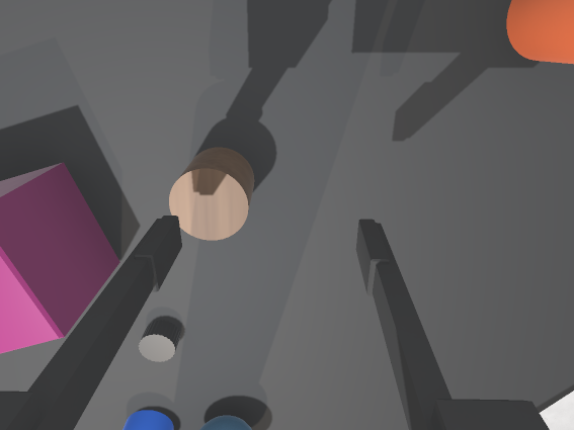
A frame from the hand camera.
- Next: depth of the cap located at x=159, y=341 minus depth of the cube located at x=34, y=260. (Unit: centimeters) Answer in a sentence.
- The depth of the cap located at x=159, y=341 exceeds that of the cube located at x=34, y=260 by 6.5 cm.
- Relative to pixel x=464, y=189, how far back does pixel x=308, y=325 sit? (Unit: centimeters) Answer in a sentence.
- Compared with pixel x=464, y=189, pixel x=308, y=325 is farther from the lens by 3.7 cm.
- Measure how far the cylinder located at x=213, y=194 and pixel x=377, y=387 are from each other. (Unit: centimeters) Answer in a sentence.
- The actual distance between the cylinder located at x=213, y=194 and pixel x=377, y=387 is close to 17.7 cm.
